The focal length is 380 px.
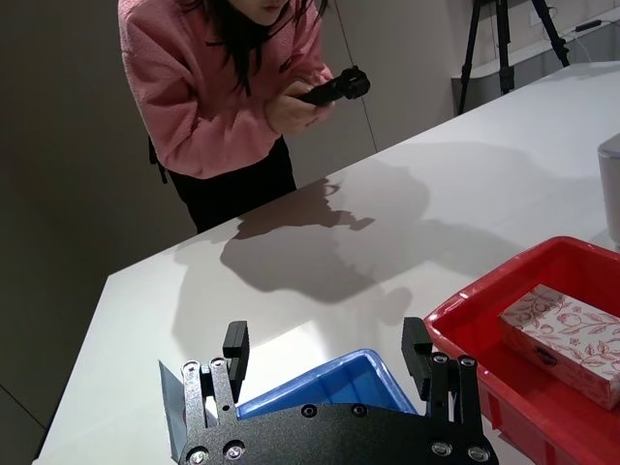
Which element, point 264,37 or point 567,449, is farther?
point 264,37

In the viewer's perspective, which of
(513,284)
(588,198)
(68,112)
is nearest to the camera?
(513,284)

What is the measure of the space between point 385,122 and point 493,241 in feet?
5.842

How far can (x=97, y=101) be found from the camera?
1519 mm

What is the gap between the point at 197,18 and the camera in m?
0.670

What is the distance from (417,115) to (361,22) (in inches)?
24.57

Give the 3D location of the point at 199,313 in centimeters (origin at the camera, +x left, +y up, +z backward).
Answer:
(17.5, -12.1, -60.3)

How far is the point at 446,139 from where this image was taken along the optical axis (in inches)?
32.90

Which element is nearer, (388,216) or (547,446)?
(547,446)

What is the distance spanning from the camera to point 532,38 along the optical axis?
2202mm

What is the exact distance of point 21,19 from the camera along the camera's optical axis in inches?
52.15

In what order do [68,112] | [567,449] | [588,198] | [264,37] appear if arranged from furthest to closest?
[68,112]
[264,37]
[588,198]
[567,449]

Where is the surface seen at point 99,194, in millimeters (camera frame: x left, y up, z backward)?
(917, 186, -1647)

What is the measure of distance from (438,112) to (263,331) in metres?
2.132

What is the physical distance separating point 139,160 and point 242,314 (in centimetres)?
135.4

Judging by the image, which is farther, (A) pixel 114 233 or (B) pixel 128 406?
(A) pixel 114 233

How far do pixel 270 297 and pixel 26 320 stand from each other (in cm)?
95.7

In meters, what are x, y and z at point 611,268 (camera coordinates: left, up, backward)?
(-0.267, -0.028, -0.333)

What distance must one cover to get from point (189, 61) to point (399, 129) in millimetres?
1738

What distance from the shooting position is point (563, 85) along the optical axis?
88.9 centimetres

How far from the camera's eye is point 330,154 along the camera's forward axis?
6.880ft

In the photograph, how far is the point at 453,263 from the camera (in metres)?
0.506

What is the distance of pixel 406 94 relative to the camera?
2135mm
